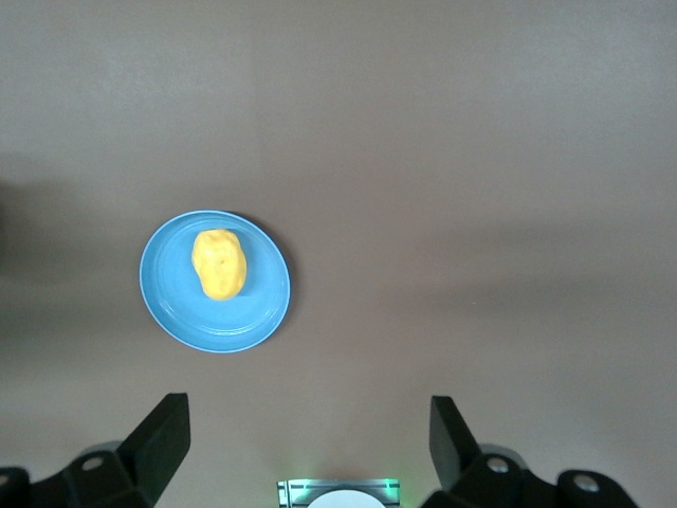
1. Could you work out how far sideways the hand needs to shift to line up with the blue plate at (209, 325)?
Left by 16.8 centimetres
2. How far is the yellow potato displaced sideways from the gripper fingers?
Left by 13.3 centimetres
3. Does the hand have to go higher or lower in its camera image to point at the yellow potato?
Up
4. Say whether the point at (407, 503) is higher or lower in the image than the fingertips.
Lower
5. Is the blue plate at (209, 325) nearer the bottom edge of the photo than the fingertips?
No
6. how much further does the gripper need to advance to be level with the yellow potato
33.4 centimetres
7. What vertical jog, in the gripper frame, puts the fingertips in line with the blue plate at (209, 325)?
Down by 8.4 centimetres
